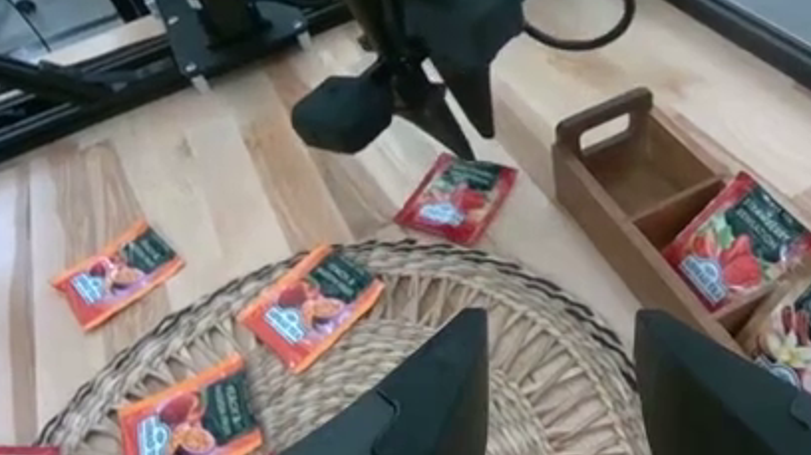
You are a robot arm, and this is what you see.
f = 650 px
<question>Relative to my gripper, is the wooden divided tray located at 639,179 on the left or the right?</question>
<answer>right</answer>
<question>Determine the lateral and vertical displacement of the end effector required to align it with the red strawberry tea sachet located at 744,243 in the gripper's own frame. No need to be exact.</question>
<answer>12 centimeters right, 8 centimeters down</answer>
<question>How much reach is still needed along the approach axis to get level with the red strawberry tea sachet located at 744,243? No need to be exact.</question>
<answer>about 23 centimeters</answer>
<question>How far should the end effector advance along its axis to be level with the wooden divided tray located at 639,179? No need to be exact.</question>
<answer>about 33 centimeters</answer>
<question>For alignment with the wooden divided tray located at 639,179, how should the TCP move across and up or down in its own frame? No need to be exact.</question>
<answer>8 centimeters right, 7 centimeters down</answer>
